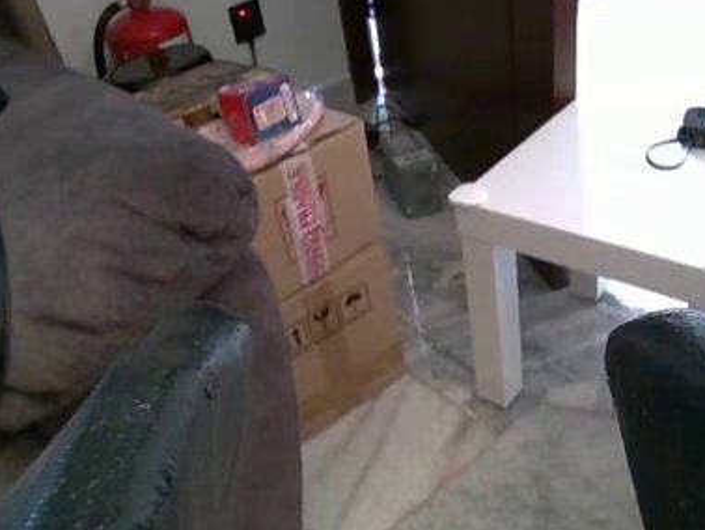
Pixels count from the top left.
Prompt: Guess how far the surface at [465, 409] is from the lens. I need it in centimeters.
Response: around 109.4 centimeters

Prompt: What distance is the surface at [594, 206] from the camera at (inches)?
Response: around 33.5 inches

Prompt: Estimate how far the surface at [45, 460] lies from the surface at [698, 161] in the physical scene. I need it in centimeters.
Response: around 94.3 centimeters

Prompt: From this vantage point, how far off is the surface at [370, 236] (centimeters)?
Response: around 103.1 centimeters

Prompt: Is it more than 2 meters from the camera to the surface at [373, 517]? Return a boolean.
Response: false

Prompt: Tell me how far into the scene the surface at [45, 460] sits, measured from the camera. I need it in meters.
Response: around 0.066 meters

